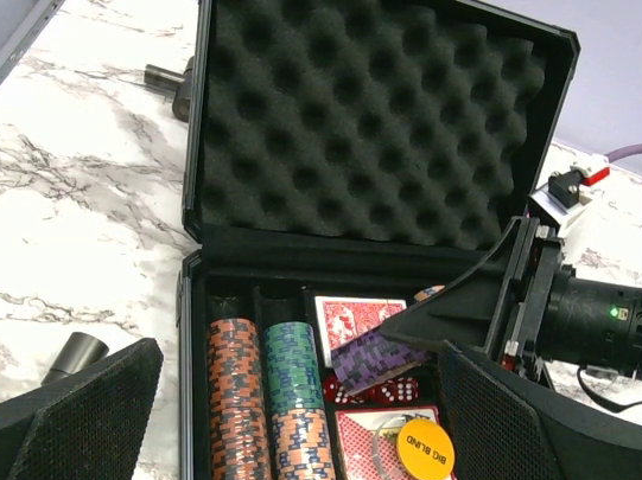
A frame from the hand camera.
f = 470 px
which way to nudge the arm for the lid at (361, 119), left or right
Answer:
right
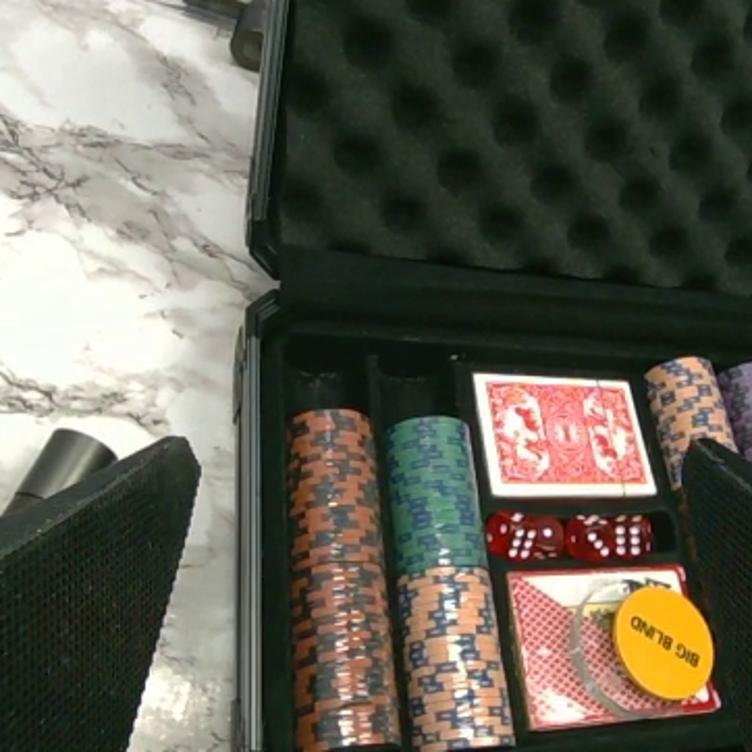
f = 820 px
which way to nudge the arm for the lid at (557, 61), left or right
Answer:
right
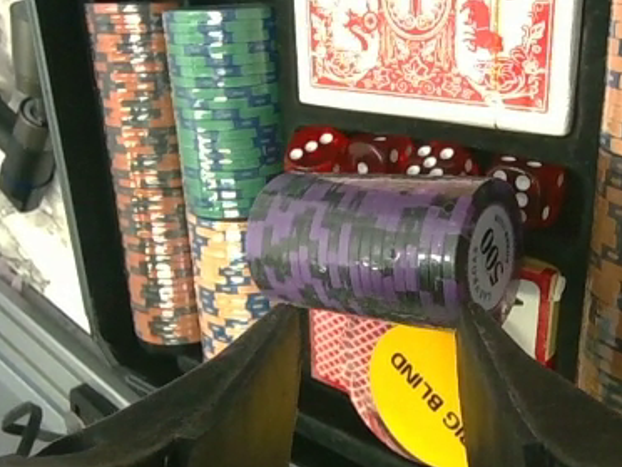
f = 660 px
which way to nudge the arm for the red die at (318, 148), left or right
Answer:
left
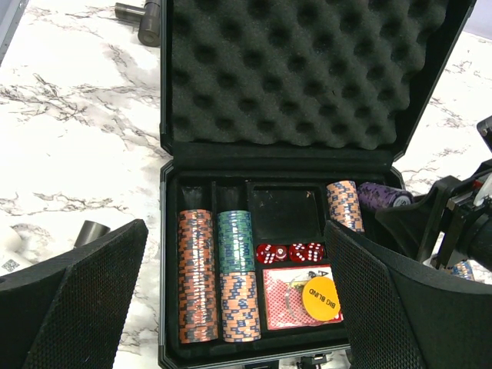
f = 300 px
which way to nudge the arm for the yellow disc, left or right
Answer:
right
